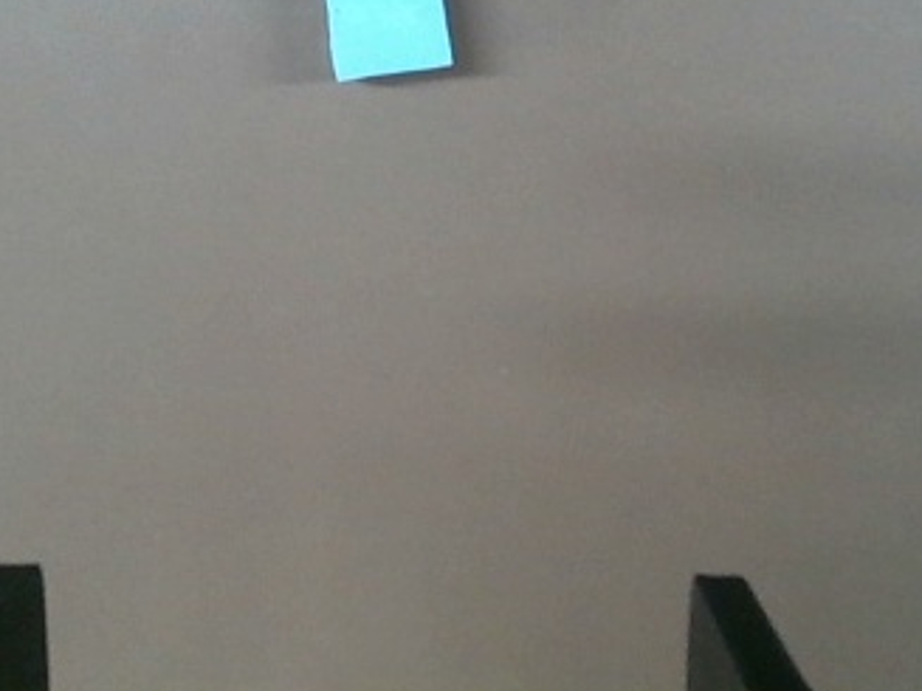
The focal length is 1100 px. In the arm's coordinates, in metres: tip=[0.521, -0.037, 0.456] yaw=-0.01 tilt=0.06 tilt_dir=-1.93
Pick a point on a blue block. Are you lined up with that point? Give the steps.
Blue block: pixel (387, 12)
Where the gripper would land: (436, 216)
Error right in the picture ≈ -0.021 m
Error up in the picture ≈ 0.111 m
Picture right, in the arm's axes = (cos(yaw), sin(yaw)) = (cos(-0.01), sin(-0.01)) = (1.000, -0.010)
Picture up, in the arm's axes = (-sin(yaw), cos(yaw)) = (0.010, 1.000)
Move = error right × picture right + error up × picture up = -0.021 × (1.000, -0.010) + 0.111 × (0.010, 1.000) = (-0.020, 0.111) m
New position = tip + move = (0.521, -0.037) + (-0.020, 0.111) = (0.501, 0.074) m
Distance to move = √((-0.020)² + 0.111²) = 0.113 m
Lined up (within 0.02 m)? 0.113 ≥ 0.02, so no
